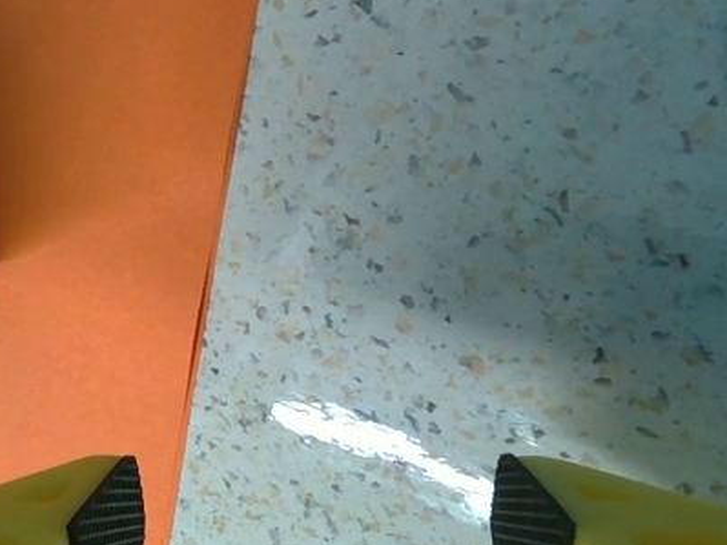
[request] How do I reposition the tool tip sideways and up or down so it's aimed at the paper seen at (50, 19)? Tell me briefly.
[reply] That's 53mm left and 46mm up.
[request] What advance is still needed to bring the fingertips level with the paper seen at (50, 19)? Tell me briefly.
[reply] 78mm forward.
